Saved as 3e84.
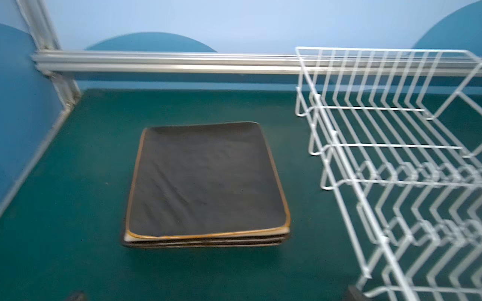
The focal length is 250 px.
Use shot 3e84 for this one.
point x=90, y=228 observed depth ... 31cm.
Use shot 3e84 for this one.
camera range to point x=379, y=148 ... 47cm.
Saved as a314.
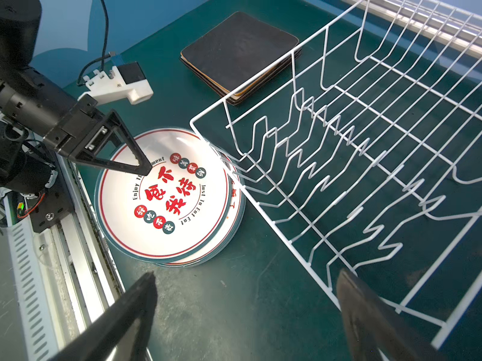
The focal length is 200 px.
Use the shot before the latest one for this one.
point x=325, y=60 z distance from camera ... 52cm.
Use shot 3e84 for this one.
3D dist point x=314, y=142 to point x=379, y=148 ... 11cm.
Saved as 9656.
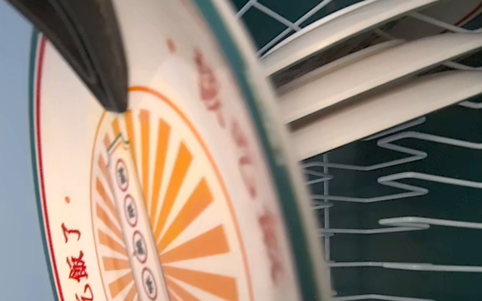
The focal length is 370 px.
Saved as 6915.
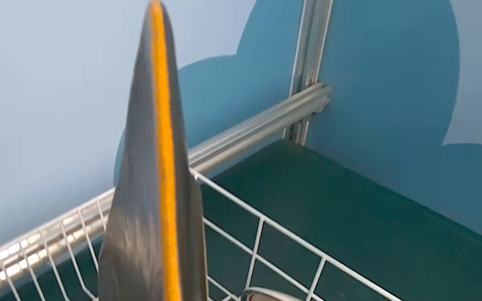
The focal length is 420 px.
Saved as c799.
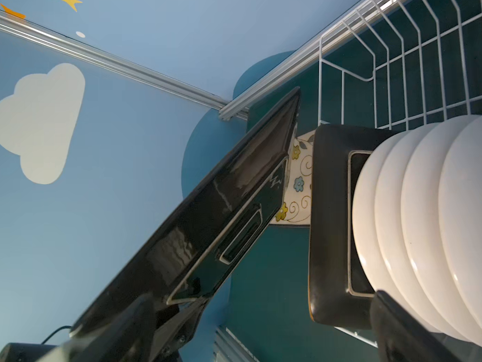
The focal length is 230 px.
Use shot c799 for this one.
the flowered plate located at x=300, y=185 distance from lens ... 56cm.
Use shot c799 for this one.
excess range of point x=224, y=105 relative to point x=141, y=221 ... 14cm.
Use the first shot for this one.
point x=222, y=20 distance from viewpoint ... 51cm.
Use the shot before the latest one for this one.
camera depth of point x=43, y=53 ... 46cm.
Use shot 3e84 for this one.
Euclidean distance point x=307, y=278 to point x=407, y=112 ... 43cm.
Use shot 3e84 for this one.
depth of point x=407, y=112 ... 56cm.
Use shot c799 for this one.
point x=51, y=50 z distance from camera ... 66cm.
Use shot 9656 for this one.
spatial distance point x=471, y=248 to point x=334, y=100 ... 17cm.
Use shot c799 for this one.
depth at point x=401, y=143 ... 22cm.
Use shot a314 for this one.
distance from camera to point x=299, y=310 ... 29cm.
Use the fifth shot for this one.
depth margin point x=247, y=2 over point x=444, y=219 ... 30cm.
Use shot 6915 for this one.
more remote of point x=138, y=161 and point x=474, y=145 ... Point x=474, y=145.
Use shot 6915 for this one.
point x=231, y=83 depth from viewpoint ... 72cm.
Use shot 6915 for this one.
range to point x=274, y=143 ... 84cm.
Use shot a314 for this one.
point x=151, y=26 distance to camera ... 60cm.
